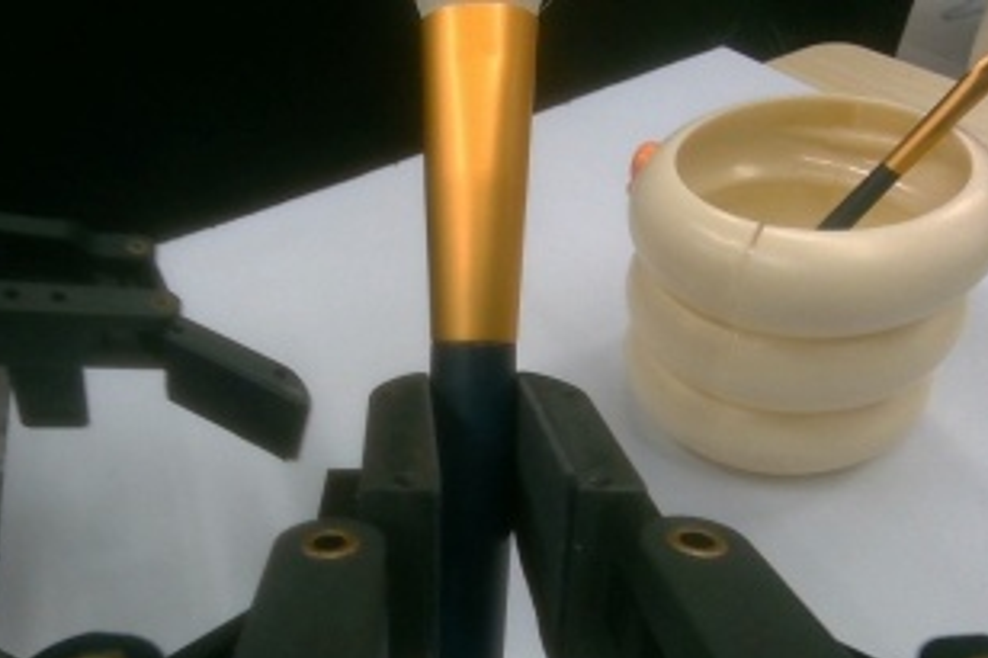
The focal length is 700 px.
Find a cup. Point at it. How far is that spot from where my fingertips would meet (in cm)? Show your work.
Where the fingertips would meet: at (461, 426), depth ≈ 11.2 cm
Cup: at (797, 319), depth ≈ 19.1 cm
Ahead = object depth - fingertip depth = 19.1 - 11.2 = 7.9 cm
Right of the fingertips ≈ 9.8 cm
Down from the fingertips ≈ -2.5 cm
Distance = √(ahead² + right² + down²) = √(7.9² + 9.8² + (-2.5)²) = 12.8 cm
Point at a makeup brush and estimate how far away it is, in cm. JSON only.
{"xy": [476, 33], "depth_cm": 8.2}
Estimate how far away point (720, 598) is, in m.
0.058
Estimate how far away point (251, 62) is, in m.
0.468
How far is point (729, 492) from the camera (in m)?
0.245
